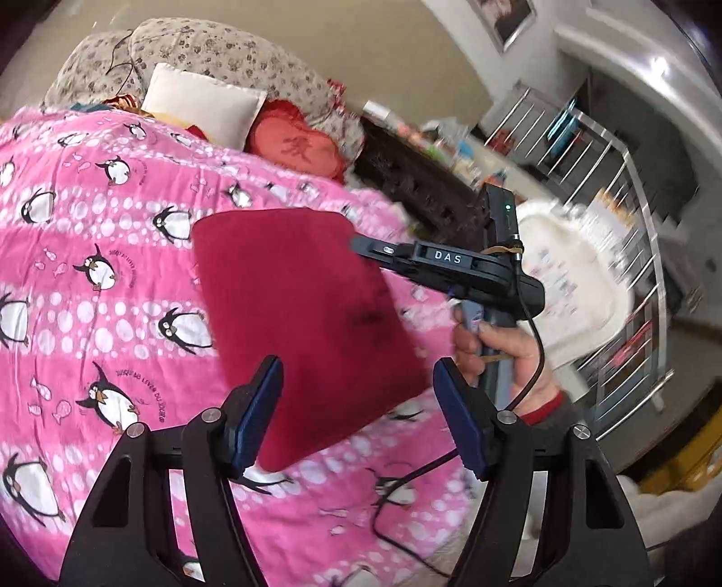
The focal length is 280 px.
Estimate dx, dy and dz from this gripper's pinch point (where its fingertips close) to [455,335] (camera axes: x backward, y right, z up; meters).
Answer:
(-0.112, 0.089, -0.002)

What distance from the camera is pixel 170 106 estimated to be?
51.2 cm

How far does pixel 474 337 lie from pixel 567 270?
623mm

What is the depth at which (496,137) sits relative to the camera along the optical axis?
1947 millimetres

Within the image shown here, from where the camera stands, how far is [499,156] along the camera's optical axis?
1740mm

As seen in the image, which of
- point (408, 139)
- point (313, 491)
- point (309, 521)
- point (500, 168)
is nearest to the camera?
point (309, 521)

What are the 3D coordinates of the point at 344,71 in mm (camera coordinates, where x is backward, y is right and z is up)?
(-1114, -71, 1182)

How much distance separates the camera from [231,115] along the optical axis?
25.85 inches

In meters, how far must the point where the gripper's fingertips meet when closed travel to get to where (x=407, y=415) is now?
0.208

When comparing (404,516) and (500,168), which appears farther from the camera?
(500,168)

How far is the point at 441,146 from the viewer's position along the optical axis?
1.490 meters

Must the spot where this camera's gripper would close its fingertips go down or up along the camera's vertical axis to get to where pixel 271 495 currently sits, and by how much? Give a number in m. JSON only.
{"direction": "down", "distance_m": 0.117}

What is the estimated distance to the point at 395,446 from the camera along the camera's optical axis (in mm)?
258

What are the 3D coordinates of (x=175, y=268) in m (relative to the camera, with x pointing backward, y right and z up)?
(-0.254, -0.198, 0.029)

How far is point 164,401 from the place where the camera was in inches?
6.49

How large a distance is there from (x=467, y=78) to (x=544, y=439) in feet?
7.462

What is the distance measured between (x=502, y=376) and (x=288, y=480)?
20.1 cm

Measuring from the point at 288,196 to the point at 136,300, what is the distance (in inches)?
13.53

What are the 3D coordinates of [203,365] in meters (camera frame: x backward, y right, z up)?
(-0.210, -0.135, -0.061)

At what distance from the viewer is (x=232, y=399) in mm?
83

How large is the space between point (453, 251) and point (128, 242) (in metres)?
0.323

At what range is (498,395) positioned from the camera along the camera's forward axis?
0.695 ft

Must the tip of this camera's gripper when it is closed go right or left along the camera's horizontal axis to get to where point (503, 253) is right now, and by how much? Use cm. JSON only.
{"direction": "right", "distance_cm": 12.4}

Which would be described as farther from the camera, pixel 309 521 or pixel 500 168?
pixel 500 168

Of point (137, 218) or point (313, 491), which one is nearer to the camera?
point (313, 491)

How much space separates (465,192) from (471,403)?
1.127 m

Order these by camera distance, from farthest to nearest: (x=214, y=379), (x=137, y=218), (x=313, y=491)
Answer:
(x=137, y=218) > (x=214, y=379) > (x=313, y=491)
